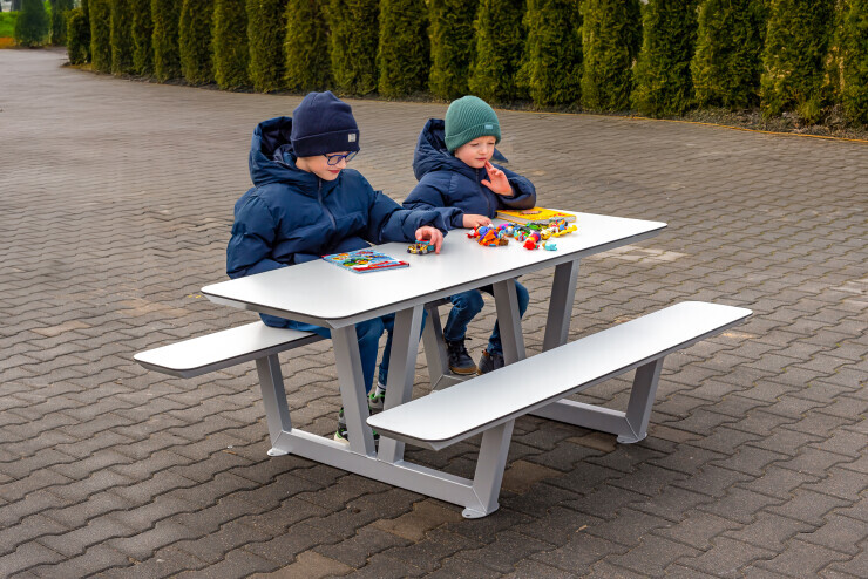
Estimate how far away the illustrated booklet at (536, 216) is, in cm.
497.7
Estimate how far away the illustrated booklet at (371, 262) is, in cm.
418.4
